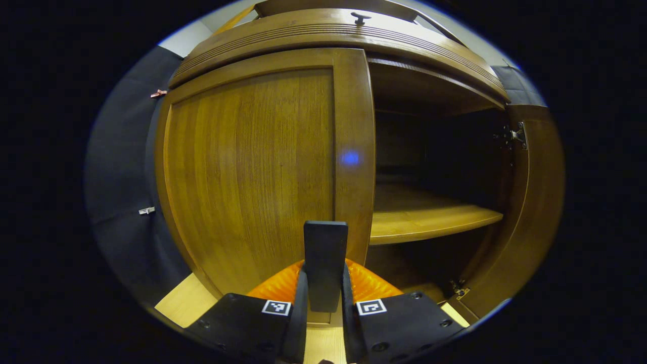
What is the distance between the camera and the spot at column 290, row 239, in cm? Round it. 14
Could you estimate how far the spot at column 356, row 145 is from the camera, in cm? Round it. 12
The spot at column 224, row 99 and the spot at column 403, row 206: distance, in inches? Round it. 12
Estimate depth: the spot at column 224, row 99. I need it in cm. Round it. 12
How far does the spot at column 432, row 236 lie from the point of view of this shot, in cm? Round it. 16
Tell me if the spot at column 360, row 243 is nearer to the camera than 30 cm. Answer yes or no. yes
